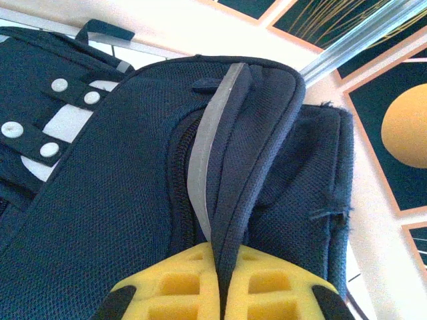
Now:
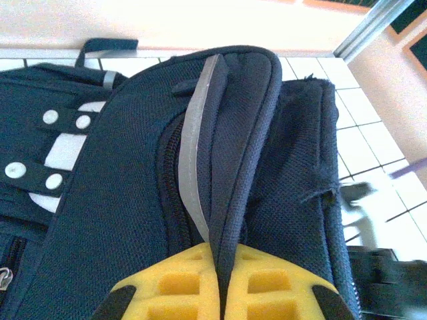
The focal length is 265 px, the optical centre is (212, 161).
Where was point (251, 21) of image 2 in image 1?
[215, 33]
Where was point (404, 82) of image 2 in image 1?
hidden
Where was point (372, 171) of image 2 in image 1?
hidden
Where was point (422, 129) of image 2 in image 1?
hidden
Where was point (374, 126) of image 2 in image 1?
hidden
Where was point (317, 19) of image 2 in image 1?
[276, 47]
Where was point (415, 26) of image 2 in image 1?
[355, 76]
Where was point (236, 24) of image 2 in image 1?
[200, 31]
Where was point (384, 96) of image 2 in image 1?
hidden
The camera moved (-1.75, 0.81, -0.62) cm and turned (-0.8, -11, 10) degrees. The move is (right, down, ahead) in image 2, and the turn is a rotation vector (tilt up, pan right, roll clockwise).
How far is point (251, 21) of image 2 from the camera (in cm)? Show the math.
Same point in image 1: (215, 33)
Lens distortion: small
Without the rotation = (215, 33) rotated by (0.8, 11, -10) degrees = (243, 24)
Shift in x = 243 - 251 = -8 px, too small to triangulate
Depth: about 51.5 cm
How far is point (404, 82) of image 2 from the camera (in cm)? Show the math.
Same point in image 1: hidden, so can't triangulate
Depth: about 62.1 cm
